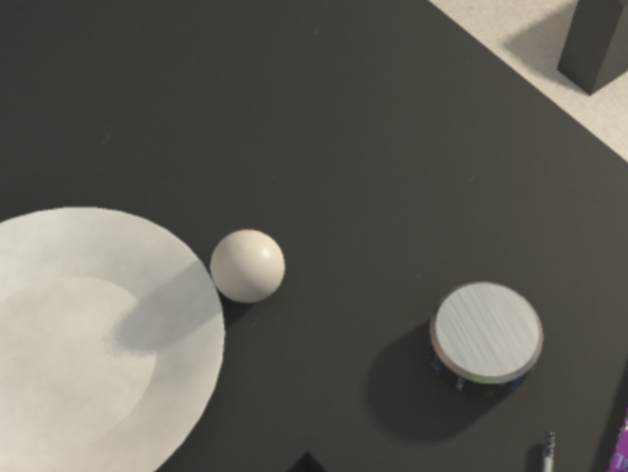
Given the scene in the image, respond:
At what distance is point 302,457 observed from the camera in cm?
46.9

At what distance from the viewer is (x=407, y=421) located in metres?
0.554

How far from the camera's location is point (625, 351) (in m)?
0.576

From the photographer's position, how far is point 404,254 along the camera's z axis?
0.634 m

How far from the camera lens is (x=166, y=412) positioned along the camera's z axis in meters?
0.553
